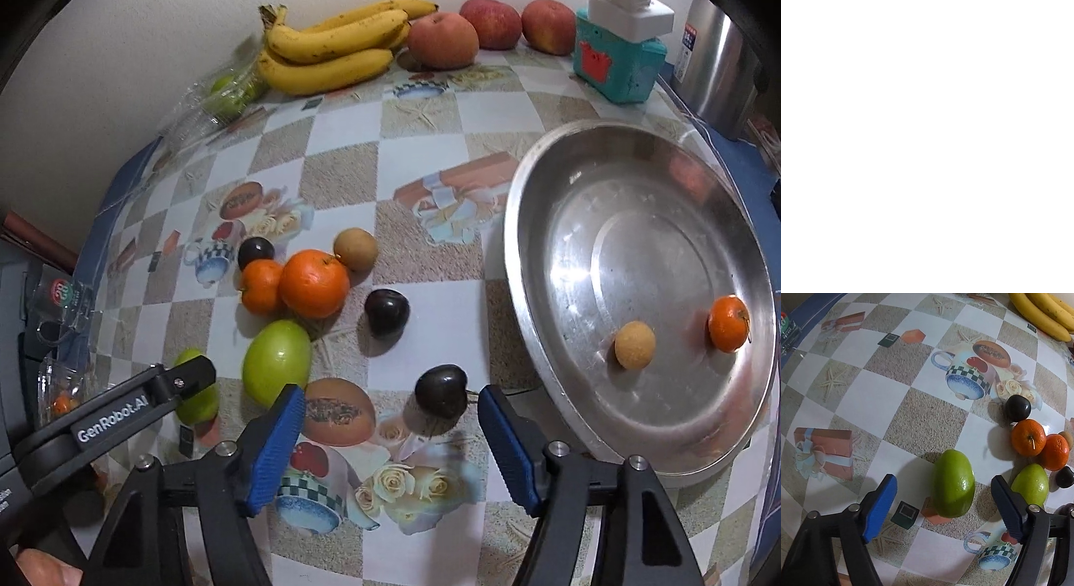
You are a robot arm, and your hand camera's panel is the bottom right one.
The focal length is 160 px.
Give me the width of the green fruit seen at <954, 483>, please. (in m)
0.034
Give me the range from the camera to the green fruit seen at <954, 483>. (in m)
0.110
